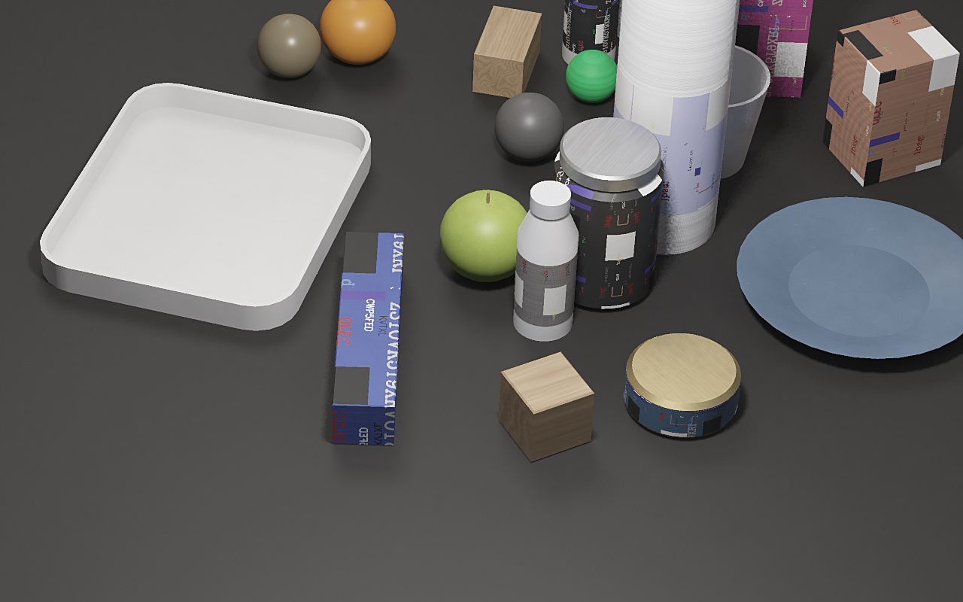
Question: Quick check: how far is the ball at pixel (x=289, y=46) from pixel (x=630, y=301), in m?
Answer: 0.39 m

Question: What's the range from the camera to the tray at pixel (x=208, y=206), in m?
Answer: 2.30 m

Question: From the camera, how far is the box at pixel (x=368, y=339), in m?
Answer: 2.13 m

